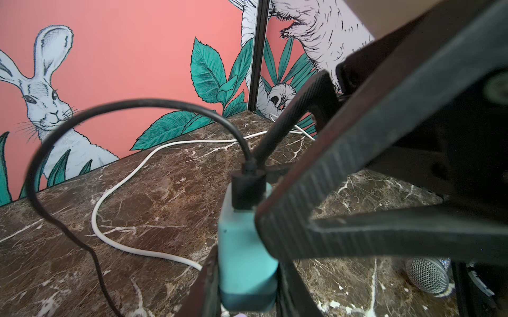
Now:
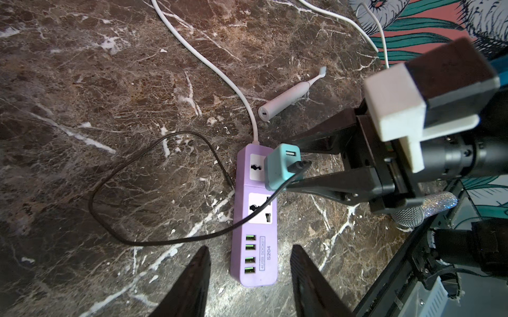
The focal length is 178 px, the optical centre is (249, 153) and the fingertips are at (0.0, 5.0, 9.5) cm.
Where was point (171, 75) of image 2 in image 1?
[117, 294]
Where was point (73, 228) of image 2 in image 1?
out of view
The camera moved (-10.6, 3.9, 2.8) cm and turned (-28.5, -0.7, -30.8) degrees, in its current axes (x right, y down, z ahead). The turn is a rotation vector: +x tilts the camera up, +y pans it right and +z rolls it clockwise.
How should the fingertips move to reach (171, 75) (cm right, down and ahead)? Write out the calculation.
In image 1: (117, 294)
Lens distortion: small
With the camera's turn undone = (117, 294) rotated by (28.5, 0.7, 30.8) degrees = (113, 118)
Parallax in x = 113 - 171 = -58 px
Pixels from centre = 113 - 249 = -136 px
Depth = (focal length × move right - pixels from centre × move ahead) / parallax = (178 × (-10.6) - (-136) × 2.8) / (-58) = (-1886.8 - (-380.8)) / (-58) = -1506 / (-58) = 26.0 cm
Right of the camera ≈ -11.3 cm
Down from the camera ≈ -10.6 cm
Offset = (right, down, depth) - fingertips = (-11.3, -10.6, 26.0) - (0.0, 5.0, 9.5) = (-11.3, -15.6, 16.5) cm
Between the fingers? no
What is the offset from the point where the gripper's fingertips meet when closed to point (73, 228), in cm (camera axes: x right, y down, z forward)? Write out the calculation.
In image 1: out of view, so can't triangulate
Depth ≈ 17.2 cm
Right of the camera ≈ -17.0 cm
Down from the camera ≈ 6.8 cm
Offset = (right, down, depth) - fingertips = (-17.0, 6.8, 17.2) - (0.0, 5.0, 9.5) = (-17.0, 1.8, 7.7) cm
Between the fingers? no
